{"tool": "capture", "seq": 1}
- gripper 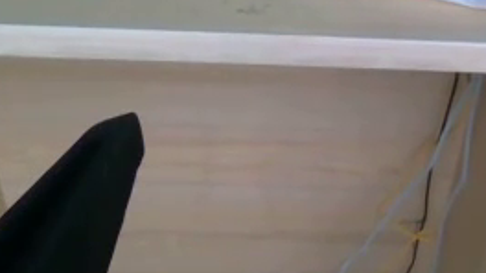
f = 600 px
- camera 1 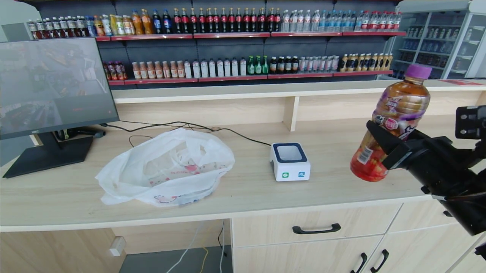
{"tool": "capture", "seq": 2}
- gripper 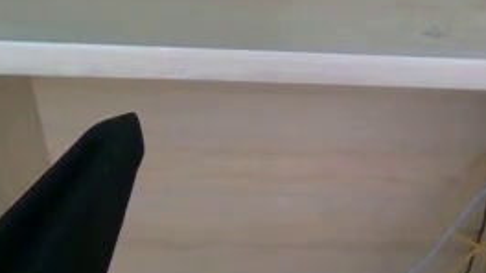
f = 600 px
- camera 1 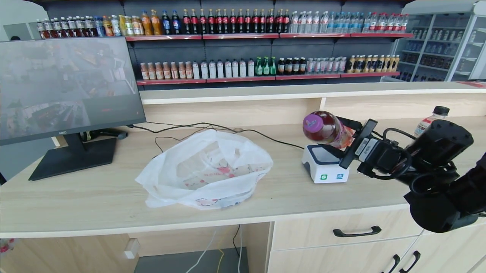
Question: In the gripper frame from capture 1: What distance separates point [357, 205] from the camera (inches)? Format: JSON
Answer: {"result_in": 38.8}

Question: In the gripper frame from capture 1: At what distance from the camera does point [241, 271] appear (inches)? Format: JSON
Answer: {"result_in": 43.4}

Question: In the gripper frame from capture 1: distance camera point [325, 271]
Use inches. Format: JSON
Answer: {"result_in": 43.0}

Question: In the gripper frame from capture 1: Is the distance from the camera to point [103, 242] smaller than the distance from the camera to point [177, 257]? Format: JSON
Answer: {"result": true}

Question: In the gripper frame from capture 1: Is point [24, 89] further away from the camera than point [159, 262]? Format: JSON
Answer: {"result": false}

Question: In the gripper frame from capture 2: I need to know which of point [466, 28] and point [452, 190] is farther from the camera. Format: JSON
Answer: {"result": "point [452, 190]"}

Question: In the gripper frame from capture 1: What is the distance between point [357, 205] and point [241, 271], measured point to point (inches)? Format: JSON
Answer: {"result_in": 10.4}

